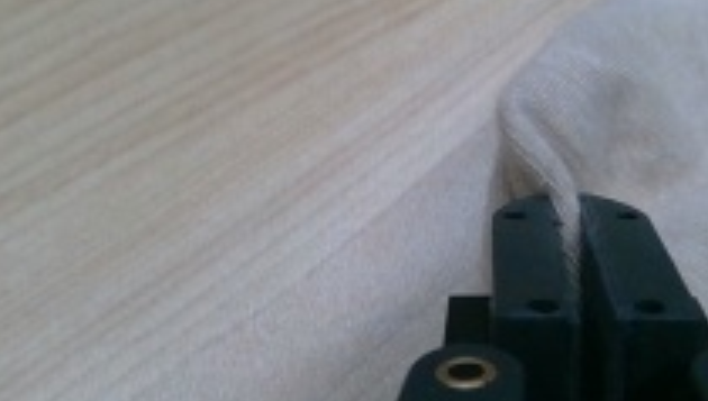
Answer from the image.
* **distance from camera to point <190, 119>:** 15.8 centimetres
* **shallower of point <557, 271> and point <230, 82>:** point <557, 271>
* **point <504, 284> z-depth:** 8.1 centimetres
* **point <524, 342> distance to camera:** 7.5 centimetres
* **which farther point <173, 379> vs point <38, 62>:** point <38, 62>
